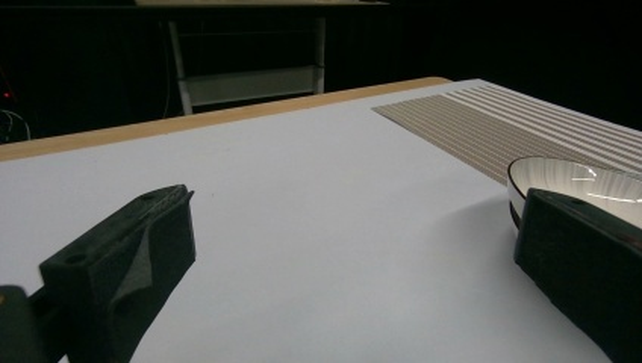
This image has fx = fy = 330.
Measure point (400, 217) to point (241, 32), straight line. In millimeters, please. Return JSON.
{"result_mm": 1595}
Checking: how far is point (374, 61) from my camera right now (millimeters)? Return JSON.
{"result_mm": 2006}
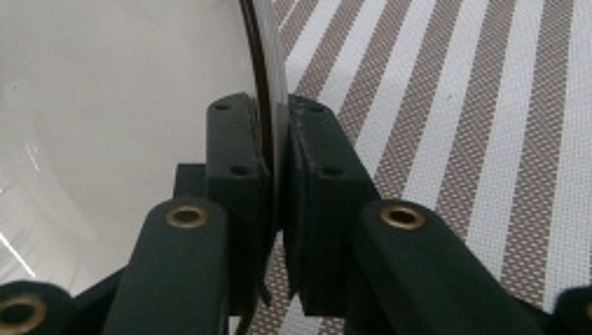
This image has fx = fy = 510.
Measure point (221, 122) to point (125, 223), straight line. In millimeters, please. Return JSON.
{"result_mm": 83}
Checking: how far is point (125, 223) from my camera right now (millimeters)? Return JSON.
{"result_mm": 161}
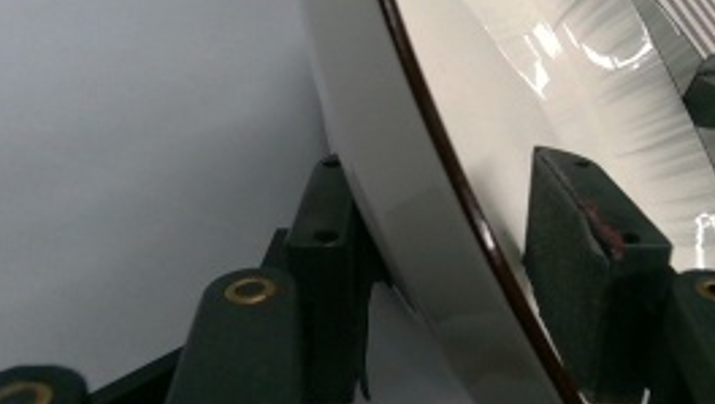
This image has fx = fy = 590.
Measure point (472, 229) to point (245, 131), straight line. In millimeters, please. Return JSON.
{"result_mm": 103}
Checking: how far is point (366, 44) from my camera right now (millimeters)? Return JSON.
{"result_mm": 66}
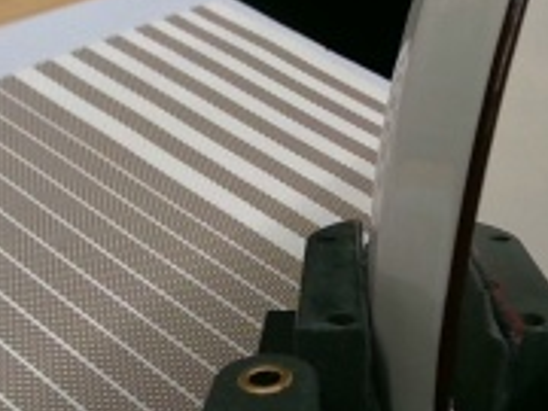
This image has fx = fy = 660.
Measure point (248, 324) to point (126, 199), straight line. In millimeters, please. Return JSON.
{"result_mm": 81}
Checking: how far is point (248, 324) from my camera right now (millimeters)? Return JSON.
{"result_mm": 244}
